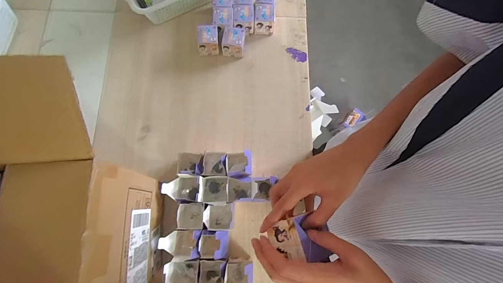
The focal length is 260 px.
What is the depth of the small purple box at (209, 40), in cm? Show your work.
Opposite edges: (208, 24), (208, 55)
Real span ≈ 9.1 cm
Span in pixels = 55 - 24 = 31 px
Distance from the camera = focal length · real span / span in pixels = 260 · 9.1 / 31 = 76.3 cm
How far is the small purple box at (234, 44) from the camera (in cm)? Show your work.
Opposite edges: (233, 27), (233, 57)
Real span ≈ 8.9 cm
Span in pixels = 57 - 27 = 30 px
Distance from the camera = focal length · real span / span in pixels = 260 · 8.9 / 30 = 77.1 cm
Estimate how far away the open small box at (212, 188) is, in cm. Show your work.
Opposite edges: (198, 190), (227, 190)
Real span ≈ 7.1 cm
Span in pixels = 227 - 198 = 29 px
Distance from the camera = focal length · real span / span in pixels = 260 · 7.1 / 29 = 63.7 cm
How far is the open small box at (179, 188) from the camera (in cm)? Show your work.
Opposite edges: (160, 188), (198, 188)
Real span ≈ 9.4 cm
Span in pixels = 198 - 160 = 38 px
Distance from the camera = focal length · real span / span in pixels = 260 · 9.4 / 38 = 64.3 cm
